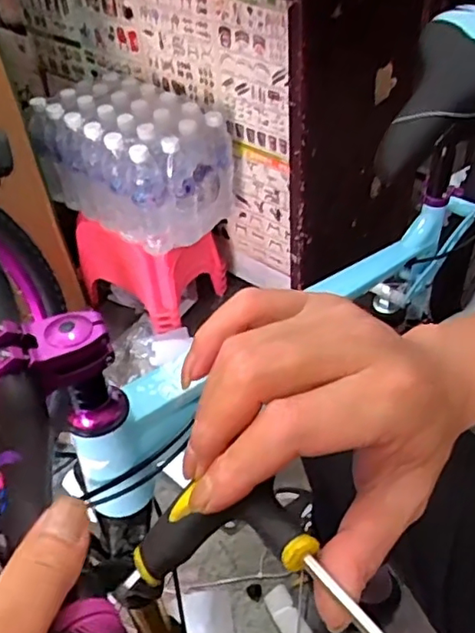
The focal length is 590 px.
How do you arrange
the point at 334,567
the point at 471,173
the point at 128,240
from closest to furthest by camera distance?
the point at 334,567
the point at 471,173
the point at 128,240

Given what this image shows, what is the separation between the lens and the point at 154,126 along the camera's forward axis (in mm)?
1098

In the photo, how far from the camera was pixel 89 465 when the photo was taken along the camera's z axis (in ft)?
1.561

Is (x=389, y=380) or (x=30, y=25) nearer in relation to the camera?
(x=389, y=380)

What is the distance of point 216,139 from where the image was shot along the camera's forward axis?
115.0 cm

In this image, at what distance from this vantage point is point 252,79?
1.103 m

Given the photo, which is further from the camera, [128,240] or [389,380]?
[128,240]

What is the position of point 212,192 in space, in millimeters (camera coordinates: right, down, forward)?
(-48, -248, 1221)

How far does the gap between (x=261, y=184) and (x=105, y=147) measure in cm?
33.4

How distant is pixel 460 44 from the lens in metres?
0.728

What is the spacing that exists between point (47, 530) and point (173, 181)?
0.956 meters

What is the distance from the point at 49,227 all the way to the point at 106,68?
389mm

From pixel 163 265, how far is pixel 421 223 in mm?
591

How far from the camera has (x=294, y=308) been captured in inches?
10.22

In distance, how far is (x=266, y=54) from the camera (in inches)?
41.11

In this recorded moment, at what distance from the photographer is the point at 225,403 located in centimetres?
22.1

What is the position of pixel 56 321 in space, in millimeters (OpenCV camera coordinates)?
(-124, 4, 419)

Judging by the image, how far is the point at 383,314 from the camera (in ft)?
2.743

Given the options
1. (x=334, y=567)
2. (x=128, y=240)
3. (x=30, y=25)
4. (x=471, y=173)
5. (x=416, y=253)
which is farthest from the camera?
(x=30, y=25)

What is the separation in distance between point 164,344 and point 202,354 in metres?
1.029

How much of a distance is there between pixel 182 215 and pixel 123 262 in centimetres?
19.9

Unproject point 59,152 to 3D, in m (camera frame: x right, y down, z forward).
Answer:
(-0.342, -0.316, 1.192)
